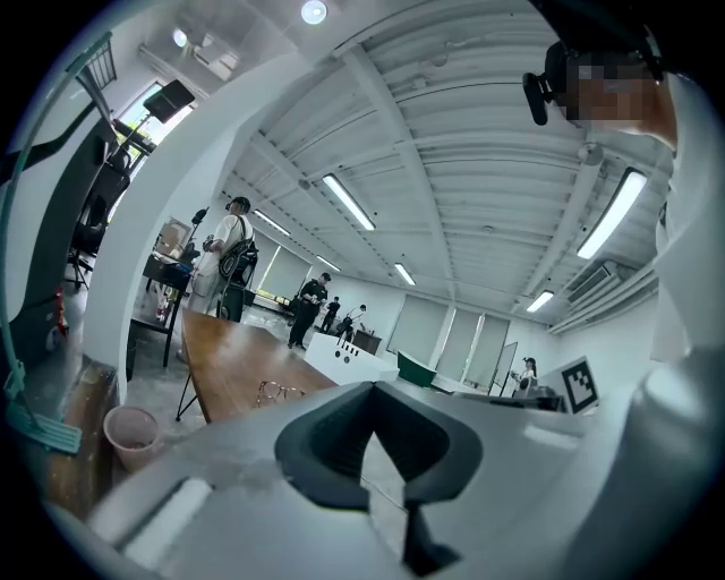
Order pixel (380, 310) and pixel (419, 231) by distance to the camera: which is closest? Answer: pixel (419, 231)
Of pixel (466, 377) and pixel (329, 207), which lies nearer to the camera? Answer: pixel (329, 207)
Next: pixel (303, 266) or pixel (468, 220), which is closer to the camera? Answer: pixel (468, 220)
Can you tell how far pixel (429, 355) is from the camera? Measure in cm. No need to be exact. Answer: 431
